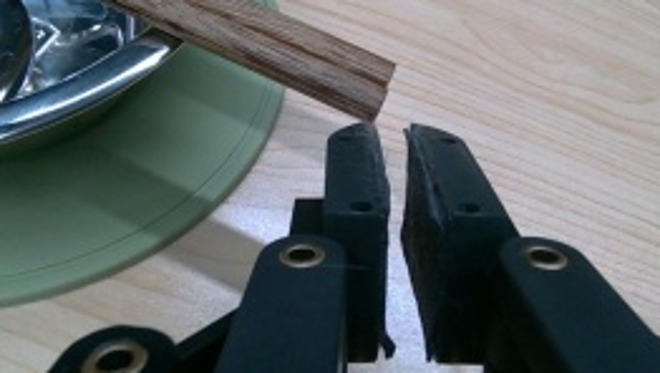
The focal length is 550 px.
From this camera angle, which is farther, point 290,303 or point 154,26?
point 154,26

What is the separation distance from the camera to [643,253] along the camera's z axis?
16.6 centimetres

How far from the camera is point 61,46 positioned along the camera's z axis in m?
0.150

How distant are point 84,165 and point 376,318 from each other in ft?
0.323

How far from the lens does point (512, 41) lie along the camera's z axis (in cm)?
20.2

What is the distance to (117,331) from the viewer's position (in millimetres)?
64

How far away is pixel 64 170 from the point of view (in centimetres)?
14.3

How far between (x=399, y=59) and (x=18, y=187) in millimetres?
122

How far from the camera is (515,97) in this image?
18.8cm

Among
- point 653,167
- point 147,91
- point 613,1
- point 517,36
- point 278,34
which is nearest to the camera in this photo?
point 278,34

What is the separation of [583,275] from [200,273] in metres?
0.099

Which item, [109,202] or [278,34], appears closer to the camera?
[278,34]

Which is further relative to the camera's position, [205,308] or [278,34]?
[205,308]

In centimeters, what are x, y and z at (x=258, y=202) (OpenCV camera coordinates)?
(-2.0, 0.4, 15.3)

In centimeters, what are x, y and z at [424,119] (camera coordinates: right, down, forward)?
(3.1, -2.2, 17.7)

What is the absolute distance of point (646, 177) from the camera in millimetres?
181

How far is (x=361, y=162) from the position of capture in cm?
9.1

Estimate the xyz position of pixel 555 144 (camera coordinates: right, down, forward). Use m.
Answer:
(0.076, -0.014, 0.181)

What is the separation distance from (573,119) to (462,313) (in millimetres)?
134

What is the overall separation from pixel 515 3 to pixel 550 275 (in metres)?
0.176

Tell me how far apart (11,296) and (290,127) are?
0.084 metres

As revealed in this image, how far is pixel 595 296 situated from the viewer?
0.208 feet

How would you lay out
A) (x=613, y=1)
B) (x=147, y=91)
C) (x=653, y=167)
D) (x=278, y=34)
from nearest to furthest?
(x=278, y=34), (x=147, y=91), (x=653, y=167), (x=613, y=1)
